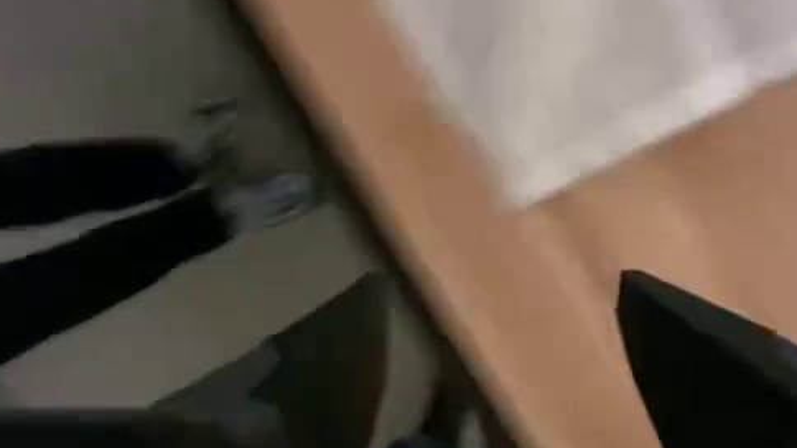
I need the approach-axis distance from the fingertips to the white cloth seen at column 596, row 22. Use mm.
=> 109 mm
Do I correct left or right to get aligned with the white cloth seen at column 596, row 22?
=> Right
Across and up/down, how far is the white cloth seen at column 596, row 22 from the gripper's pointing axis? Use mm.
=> 34 mm right / 51 mm up
